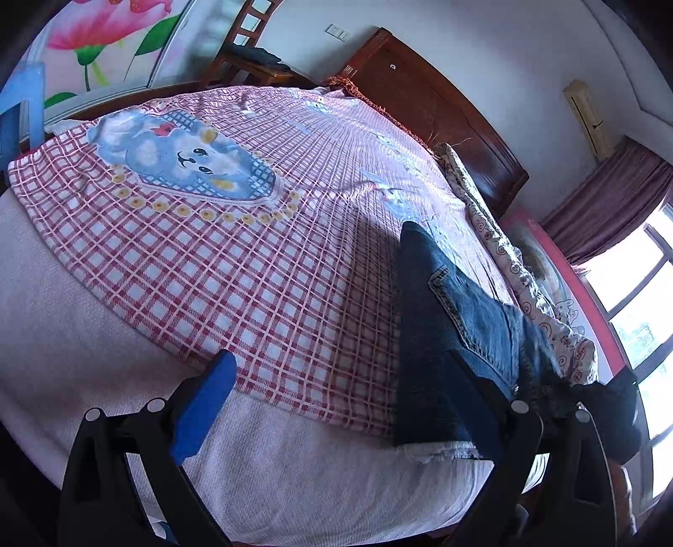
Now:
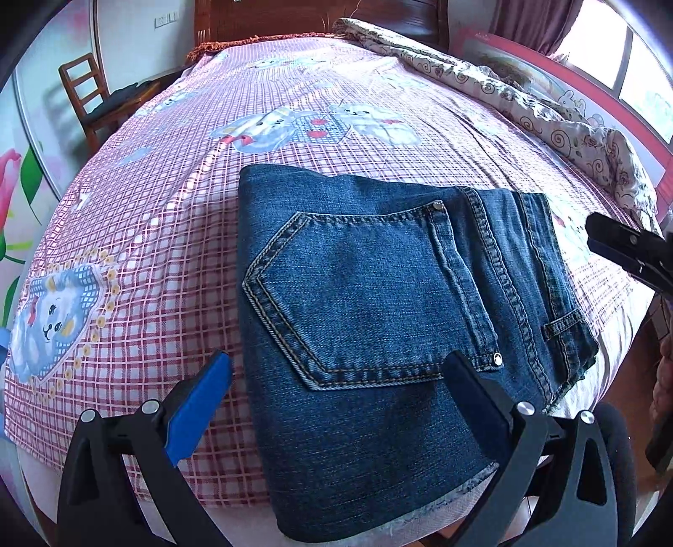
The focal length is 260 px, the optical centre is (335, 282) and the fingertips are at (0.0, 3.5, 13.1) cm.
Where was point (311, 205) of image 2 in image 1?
[448, 268]
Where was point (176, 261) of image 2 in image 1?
[350, 236]
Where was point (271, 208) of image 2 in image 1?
[436, 257]
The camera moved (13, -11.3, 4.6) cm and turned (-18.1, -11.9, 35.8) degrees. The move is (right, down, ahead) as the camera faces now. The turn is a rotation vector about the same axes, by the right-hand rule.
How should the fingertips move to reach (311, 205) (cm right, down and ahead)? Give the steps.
In image 1: (448, 268)
Lens distortion: too large to triangulate
Depth ≈ 15.9 cm
Right of the camera ≈ -1.6 cm
Down from the camera ≈ -4.9 cm
From the fingertips = (right, down, depth) - fingertips = (-1.6, -4.9, 15.9) - (0.0, 3.5, 13.1) = (-1.6, -8.4, 2.8) cm
Between the fingers? no
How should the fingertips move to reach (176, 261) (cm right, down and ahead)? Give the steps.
In image 1: (350, 236)
Lens distortion: too large to triangulate
Depth ≈ 17.1 cm
Right of the camera ≈ -12.2 cm
Down from the camera ≈ -1.6 cm
From the fingertips = (right, down, depth) - fingertips = (-12.2, -1.6, 17.1) - (0.0, 3.5, 13.1) = (-12.2, -5.1, 4.0) cm
Between the fingers? no
